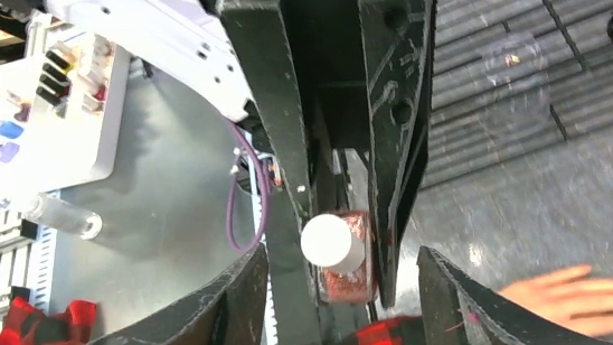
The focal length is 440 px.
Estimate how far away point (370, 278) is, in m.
0.164
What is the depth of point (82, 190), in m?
0.695
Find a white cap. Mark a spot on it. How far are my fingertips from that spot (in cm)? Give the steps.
Where the fingertips would meet: at (343, 259), depth ~ 14.9 cm
White cap: at (332, 248), depth ~ 13.2 cm
Ahead = object depth - fingertip depth = 13.2 - 14.9 = -1.7 cm
Right of the fingertips ~ -0.3 cm
Down from the fingertips ~ -0.6 cm
Total distance = sqrt(ahead**2 + right**2 + down**2) = sqrt((-1.7)**2 + (-0.3)**2 + (-0.6)**2) = 1.8 cm
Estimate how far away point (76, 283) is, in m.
0.629
